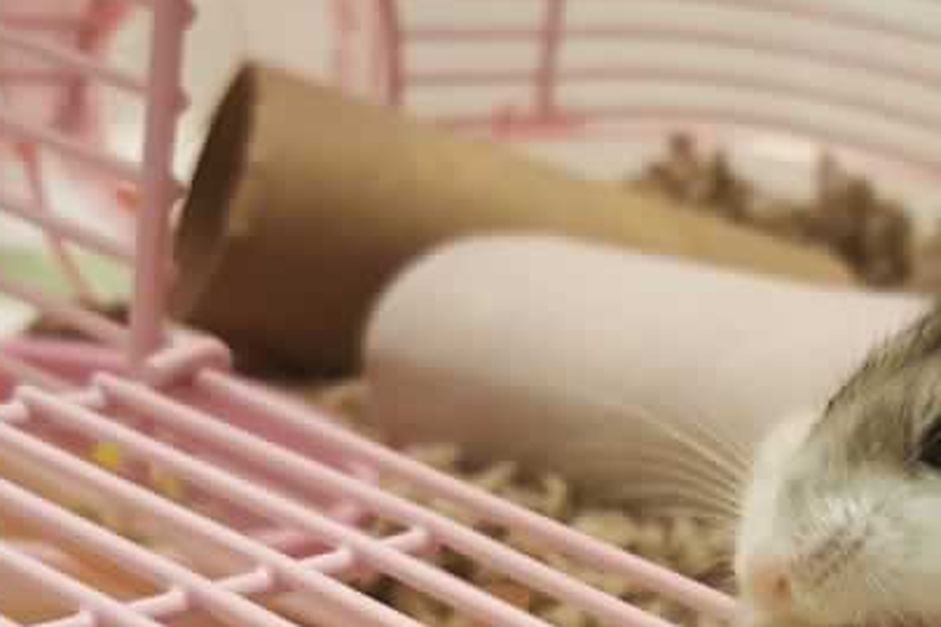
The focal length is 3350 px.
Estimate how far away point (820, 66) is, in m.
0.558
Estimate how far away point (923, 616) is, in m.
0.284
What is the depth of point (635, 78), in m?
0.552
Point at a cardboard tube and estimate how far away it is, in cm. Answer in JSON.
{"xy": [387, 211], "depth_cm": 45.6}
